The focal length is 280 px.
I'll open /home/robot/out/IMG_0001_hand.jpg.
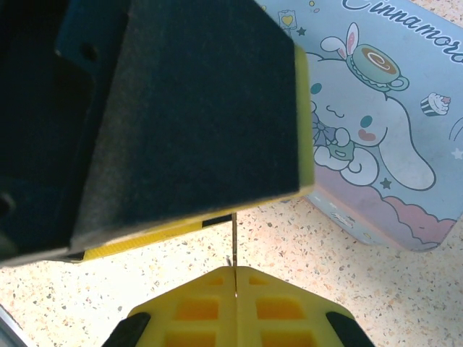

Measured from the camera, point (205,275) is 8.3 centimetres away.
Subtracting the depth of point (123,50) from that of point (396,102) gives 12.0 centimetres.
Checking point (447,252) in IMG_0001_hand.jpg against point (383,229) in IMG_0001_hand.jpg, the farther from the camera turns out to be point (447,252) in IMG_0001_hand.jpg.
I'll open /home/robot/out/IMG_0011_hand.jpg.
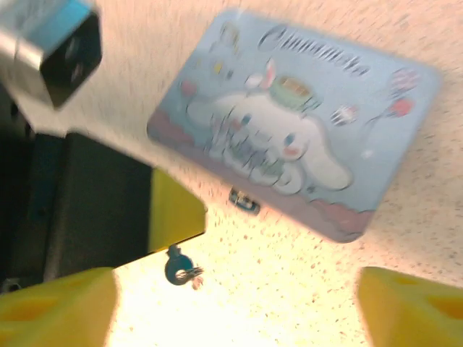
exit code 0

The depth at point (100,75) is 35.3 centimetres.
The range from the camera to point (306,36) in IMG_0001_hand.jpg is 17.7 centimetres.
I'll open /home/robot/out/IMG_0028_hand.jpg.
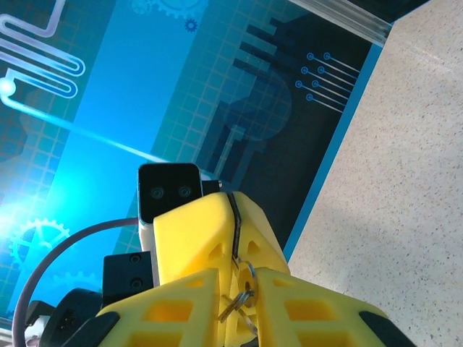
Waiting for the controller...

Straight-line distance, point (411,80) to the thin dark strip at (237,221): 54.2 centimetres.
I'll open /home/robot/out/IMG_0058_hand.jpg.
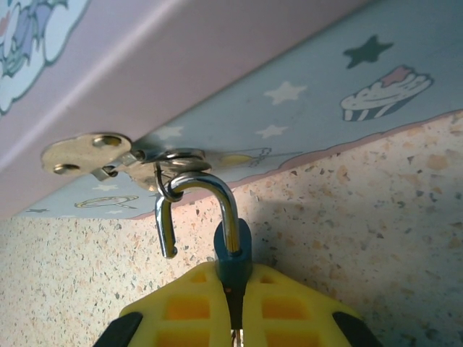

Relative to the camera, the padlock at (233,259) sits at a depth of 8.0 centimetres.
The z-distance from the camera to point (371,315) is 7.7 centimetres.
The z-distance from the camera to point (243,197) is 10.9 centimetres.
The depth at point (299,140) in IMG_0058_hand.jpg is 7.1 centimetres.
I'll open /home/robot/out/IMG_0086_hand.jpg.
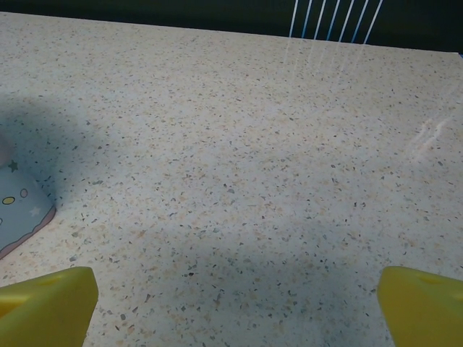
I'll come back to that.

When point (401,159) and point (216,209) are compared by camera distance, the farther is point (401,159).
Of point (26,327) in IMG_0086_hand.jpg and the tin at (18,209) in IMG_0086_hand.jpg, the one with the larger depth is the tin at (18,209) in IMG_0086_hand.jpg.
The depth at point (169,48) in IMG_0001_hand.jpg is 4.2 centimetres.
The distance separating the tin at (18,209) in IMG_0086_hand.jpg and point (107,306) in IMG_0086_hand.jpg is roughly 7.8 centimetres.
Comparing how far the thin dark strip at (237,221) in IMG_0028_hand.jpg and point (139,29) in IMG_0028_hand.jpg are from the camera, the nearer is the thin dark strip at (237,221) in IMG_0028_hand.jpg.
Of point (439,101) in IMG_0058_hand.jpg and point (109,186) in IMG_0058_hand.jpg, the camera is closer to point (439,101) in IMG_0058_hand.jpg.
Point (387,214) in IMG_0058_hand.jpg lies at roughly 7.8 centimetres from the camera.
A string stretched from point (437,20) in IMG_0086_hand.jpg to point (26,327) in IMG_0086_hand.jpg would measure 52.8 centimetres.
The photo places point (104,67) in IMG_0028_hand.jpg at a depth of 65.8 centimetres.
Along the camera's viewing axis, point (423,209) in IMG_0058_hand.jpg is 7.3 centimetres out.
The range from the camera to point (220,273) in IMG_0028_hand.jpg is 9.9 centimetres.
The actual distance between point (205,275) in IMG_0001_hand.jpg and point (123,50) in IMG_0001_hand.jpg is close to 6.4 centimetres.
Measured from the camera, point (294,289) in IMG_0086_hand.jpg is 17.1 centimetres away.
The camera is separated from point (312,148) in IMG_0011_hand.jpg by 18.7 centimetres.
